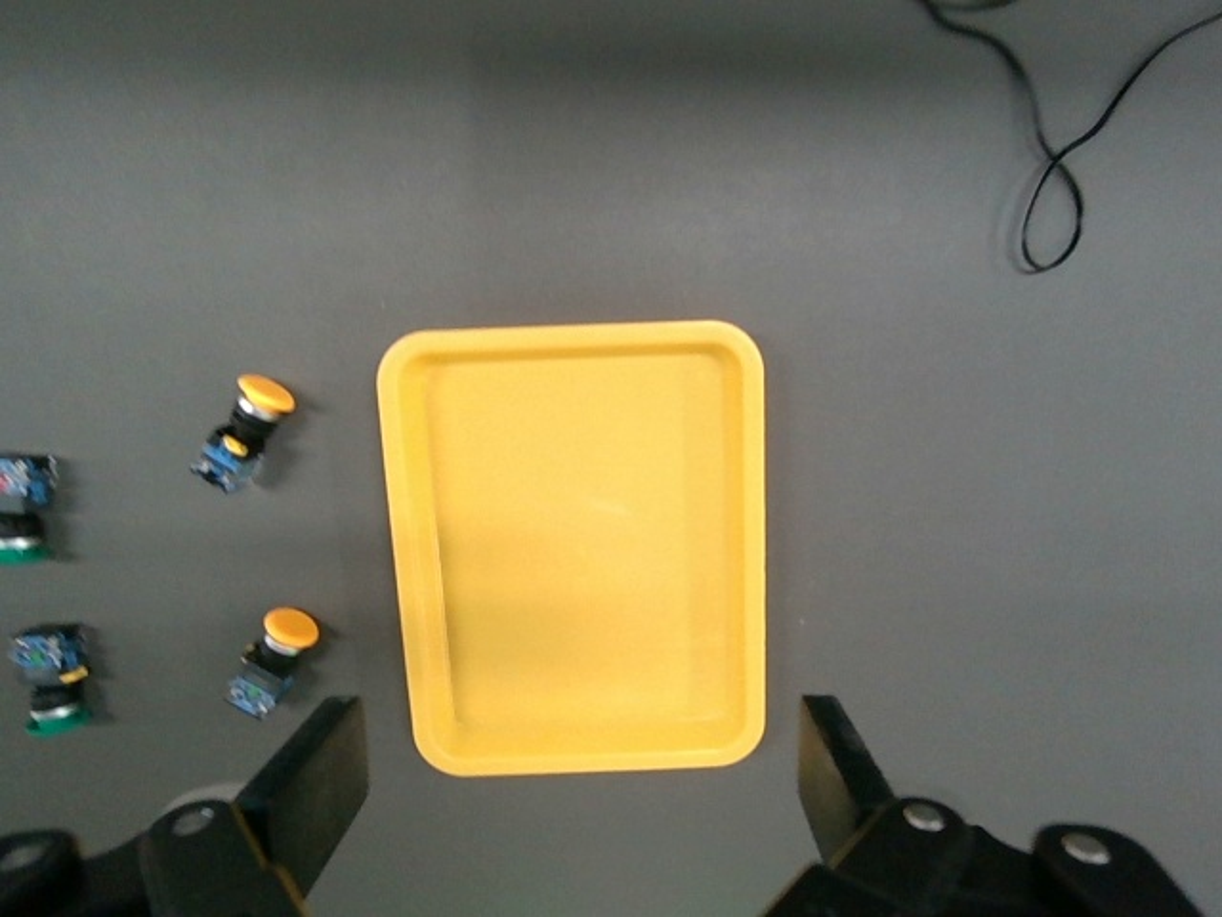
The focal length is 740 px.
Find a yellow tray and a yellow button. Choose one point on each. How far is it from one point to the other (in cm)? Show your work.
Yellow tray: pixel (575, 467), depth ~ 54.3 cm
Yellow button: pixel (264, 392), depth ~ 51.5 cm
Offset across the image ~ 22.3 cm
Depth offset = 54.3 - 51.5 = 2.8 cm
Distance = sqrt(offset across the image**2 + depth offset**2) = sqrt(22.3**2 + 2.8**2) = 22.5 cm
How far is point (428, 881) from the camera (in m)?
0.612
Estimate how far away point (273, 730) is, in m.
0.587
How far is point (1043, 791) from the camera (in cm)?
59.6
